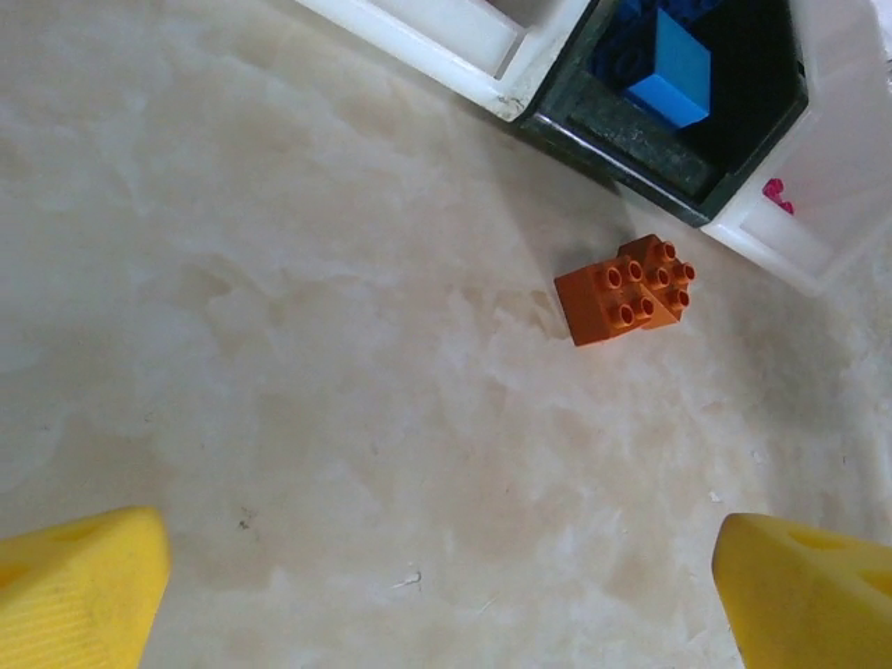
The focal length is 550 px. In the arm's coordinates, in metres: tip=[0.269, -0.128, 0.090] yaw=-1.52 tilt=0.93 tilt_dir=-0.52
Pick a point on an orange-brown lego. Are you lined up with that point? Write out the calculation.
Orange-brown lego: pixel (611, 298)
Where the gripper would land if it went straight down: (279, 522)
Gap right in the image ~ 0.124 m
Gap up in the image ~ 0.088 m
Image right, in the arm's axes = (cos(yaw), sin(yaw)) = (cos(-1.52), sin(-1.52)) = (0.051, -0.999)
Image up, in the arm's axes = (-sin(yaw), cos(yaw)) = (0.999, 0.051)
Move = gap right * image right + gap up * image up = 0.124 * (0.051, -0.999) + 0.088 * (0.999, 0.051) = (0.094, -0.119) m
New position = tip + move = (0.269, -0.128) + (0.094, -0.119) = (0.363, -0.247) m
Length of the move = sqrt(0.094**2 + (-0.119)**2) = 0.152 m
Lined up (within 0.02 m)? 0.152 >= 0.02, so no
